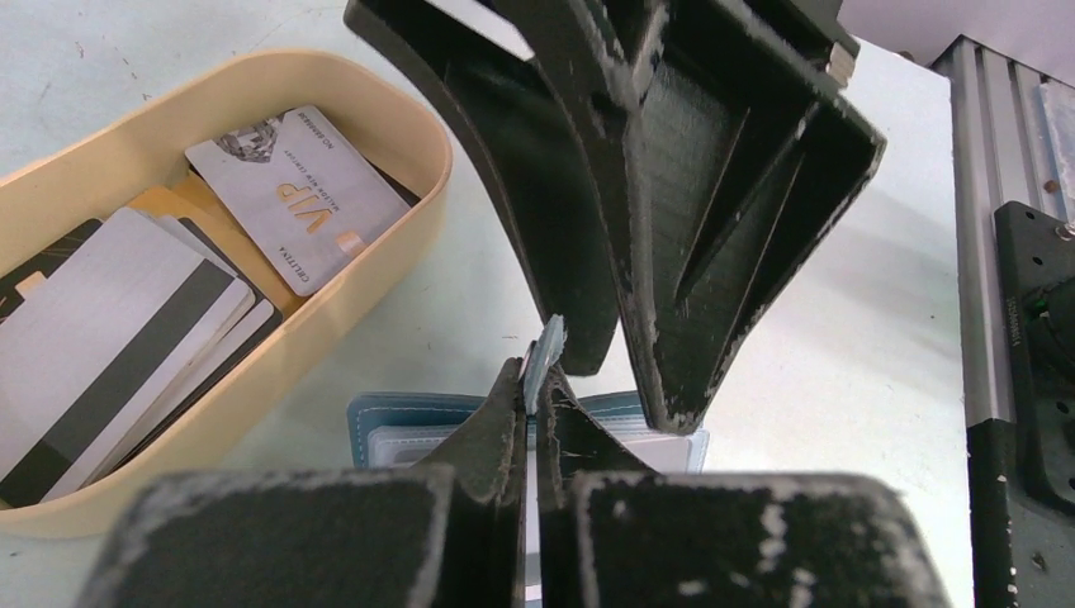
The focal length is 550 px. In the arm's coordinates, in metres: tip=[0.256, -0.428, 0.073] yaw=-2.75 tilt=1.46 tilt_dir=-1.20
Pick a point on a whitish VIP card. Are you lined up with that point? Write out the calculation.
Whitish VIP card: pixel (311, 202)
Spot straight below the gripper: (499, 446)
Offset right in the image ≈ -0.081 m
Offset up in the image ≈ 0.083 m
Image right, in the arm's axes = (cos(yaw), sin(yaw)) = (cos(-2.75), sin(-2.75)) = (-0.924, -0.382)
Image up, in the arm's axes = (-sin(yaw), cos(yaw)) = (0.382, -0.924)
Move = offset right × image right + offset up × image up = -0.081 × (-0.924, -0.382) + 0.083 × (0.382, -0.924) = (0.107, -0.046) m
Target = tip + move = (0.256, -0.428) + (0.107, -0.046) = (0.363, -0.474) m
Distance to move = √(0.107² + (-0.046)²) = 0.116 m
Lined up (within 0.02 m)? 0.116 ≥ 0.02, so no
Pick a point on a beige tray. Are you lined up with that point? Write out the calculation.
Beige tray: pixel (84, 183)
Spot straight below the gripper: (499, 446)
Offset right in the image ≈ -0.152 m
Offset up in the image ≈ 0.070 m
Image right, in the arm's axes = (cos(yaw), sin(yaw)) = (cos(-2.75), sin(-2.75)) = (-0.924, -0.382)
Image up, in the arm's axes = (-sin(yaw), cos(yaw)) = (0.382, -0.924)
Move = offset right × image right + offset up × image up = -0.152 × (-0.924, -0.382) + 0.070 × (0.382, -0.924) = (0.167, -0.007) m
Target = tip + move = (0.256, -0.428) + (0.167, -0.007) = (0.423, -0.435) m
Distance to move = √(0.167² + (-0.007)²) = 0.167 m
Lined up (within 0.02 m)? 0.167 ≥ 0.02, so no
